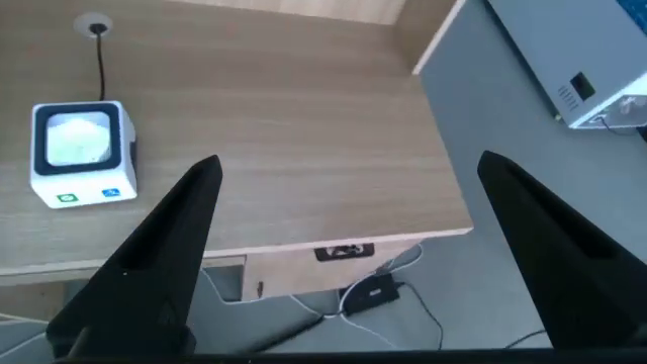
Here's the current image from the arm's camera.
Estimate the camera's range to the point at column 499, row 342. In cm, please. 123.7 centimetres
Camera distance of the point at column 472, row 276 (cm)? 131.1 centimetres
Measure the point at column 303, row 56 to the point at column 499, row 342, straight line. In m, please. 1.260 metres
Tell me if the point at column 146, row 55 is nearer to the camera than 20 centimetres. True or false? false
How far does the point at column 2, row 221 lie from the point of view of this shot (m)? 0.381 metres
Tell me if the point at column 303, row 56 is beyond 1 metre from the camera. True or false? false
